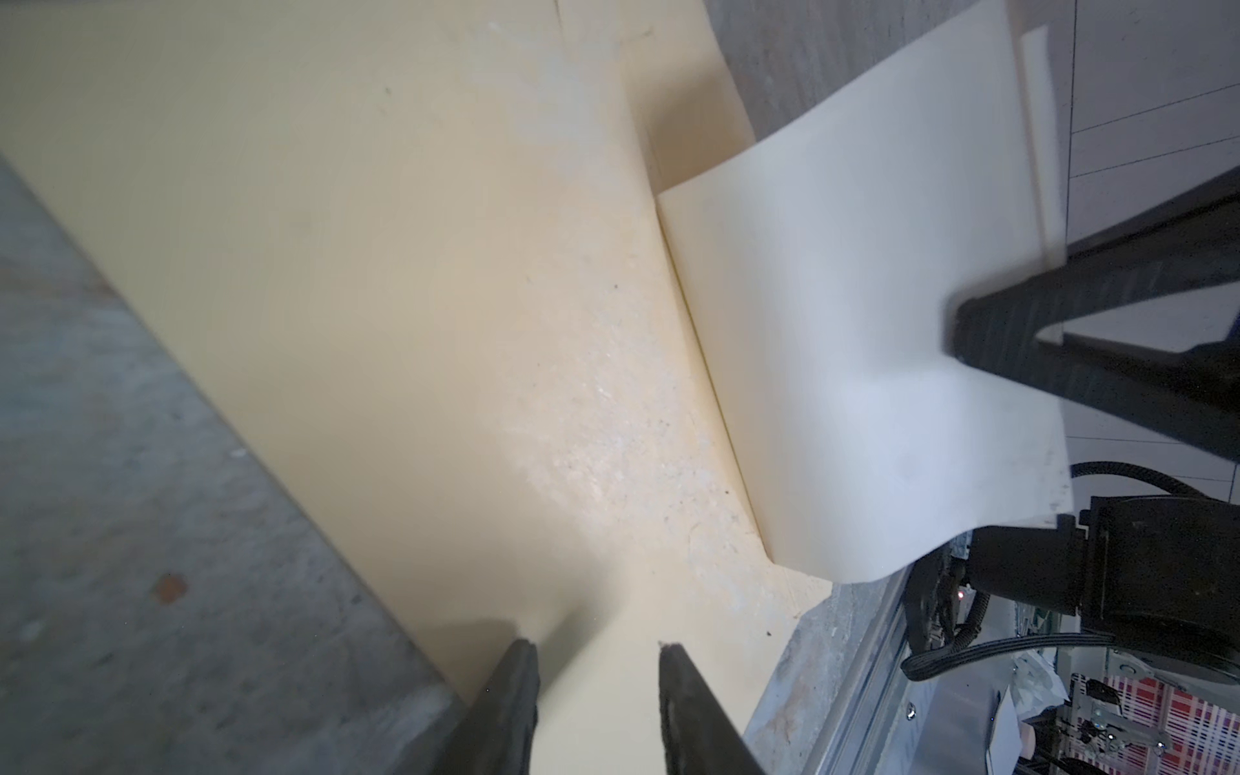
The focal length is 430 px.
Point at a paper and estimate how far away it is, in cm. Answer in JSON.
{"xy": [833, 240], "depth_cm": 10.8}
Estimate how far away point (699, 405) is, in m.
0.13
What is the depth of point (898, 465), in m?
0.13
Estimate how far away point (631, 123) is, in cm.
11.0
